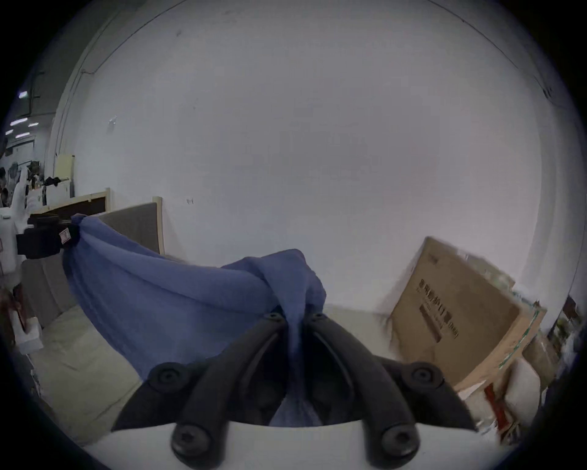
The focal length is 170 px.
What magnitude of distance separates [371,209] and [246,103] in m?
0.785

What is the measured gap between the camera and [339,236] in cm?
77.9

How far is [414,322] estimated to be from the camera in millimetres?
610

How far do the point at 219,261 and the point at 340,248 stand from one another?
65.9cm

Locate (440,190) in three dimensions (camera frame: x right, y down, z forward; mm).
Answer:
(705, -216, 618)

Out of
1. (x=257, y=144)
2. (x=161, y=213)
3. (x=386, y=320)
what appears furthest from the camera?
(x=161, y=213)

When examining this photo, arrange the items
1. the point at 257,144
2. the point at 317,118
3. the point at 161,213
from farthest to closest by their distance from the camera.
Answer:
the point at 161,213
the point at 257,144
the point at 317,118

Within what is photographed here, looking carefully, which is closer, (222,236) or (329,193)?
(329,193)

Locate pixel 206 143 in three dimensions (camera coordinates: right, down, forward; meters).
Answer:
(-0.453, -0.478, 0.755)

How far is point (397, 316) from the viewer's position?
0.769 m

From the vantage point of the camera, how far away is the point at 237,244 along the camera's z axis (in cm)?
87.5

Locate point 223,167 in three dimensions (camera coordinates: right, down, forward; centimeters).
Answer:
(-34.8, -33.4, 77.6)

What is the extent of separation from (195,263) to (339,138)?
1.041 metres

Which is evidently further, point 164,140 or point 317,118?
point 164,140

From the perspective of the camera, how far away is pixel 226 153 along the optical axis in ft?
2.477

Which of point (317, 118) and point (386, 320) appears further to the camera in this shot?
point (386, 320)

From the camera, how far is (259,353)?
0.063 m

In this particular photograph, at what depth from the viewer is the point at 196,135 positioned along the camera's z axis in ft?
2.458

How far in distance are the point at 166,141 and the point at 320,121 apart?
919 millimetres

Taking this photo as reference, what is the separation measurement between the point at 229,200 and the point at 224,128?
14.72 inches

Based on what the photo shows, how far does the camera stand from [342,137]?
0.653 meters

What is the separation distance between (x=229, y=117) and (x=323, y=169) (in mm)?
542

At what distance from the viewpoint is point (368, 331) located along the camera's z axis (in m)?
0.710
